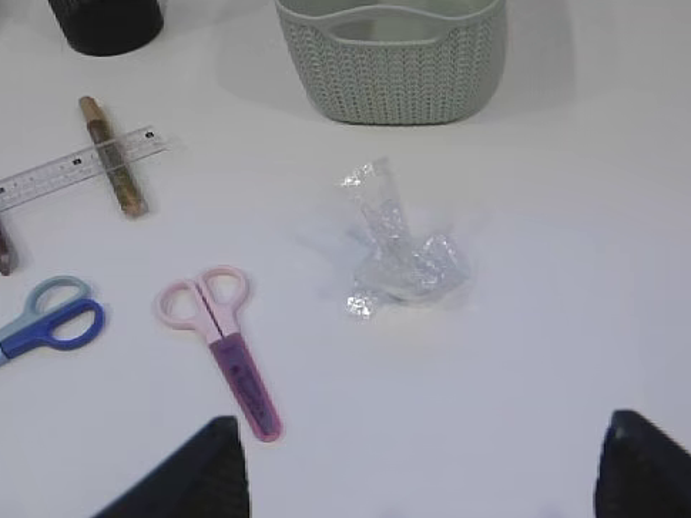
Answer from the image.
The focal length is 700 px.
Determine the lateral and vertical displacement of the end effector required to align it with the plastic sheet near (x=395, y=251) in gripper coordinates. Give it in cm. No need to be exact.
Left: 1 centimeter and down: 9 centimeters
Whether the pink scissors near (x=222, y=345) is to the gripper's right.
No
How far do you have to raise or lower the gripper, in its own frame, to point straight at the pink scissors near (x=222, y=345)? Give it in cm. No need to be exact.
Down: 12 centimeters
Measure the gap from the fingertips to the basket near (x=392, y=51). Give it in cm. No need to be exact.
Approx. 36 centimeters
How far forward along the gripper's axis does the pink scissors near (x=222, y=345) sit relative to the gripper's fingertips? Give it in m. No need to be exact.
Approx. 0.24 meters
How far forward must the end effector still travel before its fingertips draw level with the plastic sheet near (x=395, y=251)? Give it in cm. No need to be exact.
Approx. 30 centimeters
